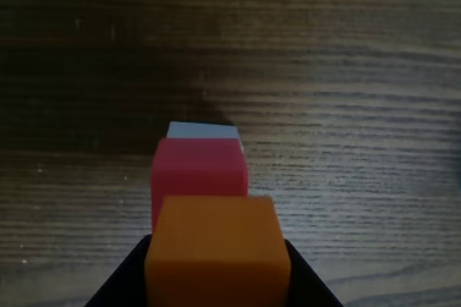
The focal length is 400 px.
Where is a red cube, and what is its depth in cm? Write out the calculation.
Location: (199, 166)
Opposite edges: (151, 184), (247, 184)
Size in the image = 247 - 151 = 96 px
True size ≈ 2.5 cm
Distance = focal length × true size / size in the image = 400 × 2.5 / 96 = 10.4 cm
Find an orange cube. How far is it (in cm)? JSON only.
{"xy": [217, 255], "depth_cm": 6.9}
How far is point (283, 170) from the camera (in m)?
0.160
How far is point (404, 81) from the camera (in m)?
0.154
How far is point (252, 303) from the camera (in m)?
0.070
